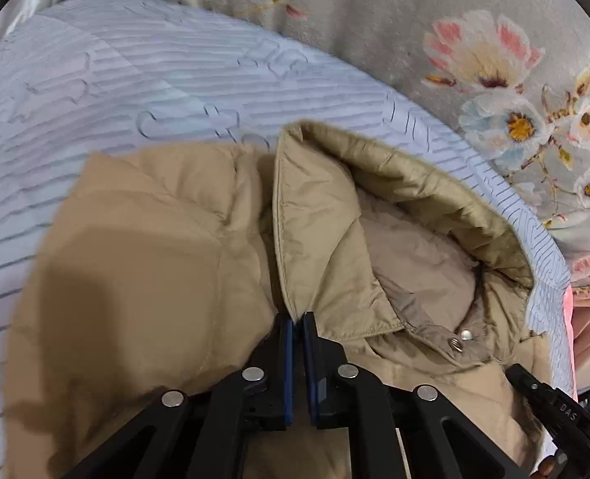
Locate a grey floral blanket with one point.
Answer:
(477, 55)

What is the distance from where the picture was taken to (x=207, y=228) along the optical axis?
4.81 inches

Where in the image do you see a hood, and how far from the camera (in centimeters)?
(414, 213), 19.8 centimeters

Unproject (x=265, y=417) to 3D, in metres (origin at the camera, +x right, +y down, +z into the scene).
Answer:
(-0.008, 0.050, 0.059)

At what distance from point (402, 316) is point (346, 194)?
3.21 inches

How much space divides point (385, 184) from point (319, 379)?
0.141 metres

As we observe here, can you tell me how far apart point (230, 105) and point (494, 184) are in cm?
50.7

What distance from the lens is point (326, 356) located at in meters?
0.086

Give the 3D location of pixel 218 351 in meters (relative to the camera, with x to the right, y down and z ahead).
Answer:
(-0.032, 0.046, 0.096)

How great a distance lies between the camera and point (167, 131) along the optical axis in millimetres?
185

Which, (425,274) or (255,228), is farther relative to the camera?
(425,274)

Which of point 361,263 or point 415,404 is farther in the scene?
point 361,263

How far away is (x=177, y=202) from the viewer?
0.401 feet

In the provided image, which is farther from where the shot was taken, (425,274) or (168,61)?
(168,61)

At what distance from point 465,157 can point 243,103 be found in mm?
390

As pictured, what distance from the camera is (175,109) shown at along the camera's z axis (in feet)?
0.653

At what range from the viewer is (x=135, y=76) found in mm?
191

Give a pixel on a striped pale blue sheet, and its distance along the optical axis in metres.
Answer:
(124,76), 0.184 metres

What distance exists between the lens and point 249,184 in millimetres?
147

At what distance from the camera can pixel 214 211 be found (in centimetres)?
13.2

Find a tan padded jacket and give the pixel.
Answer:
(145, 279)
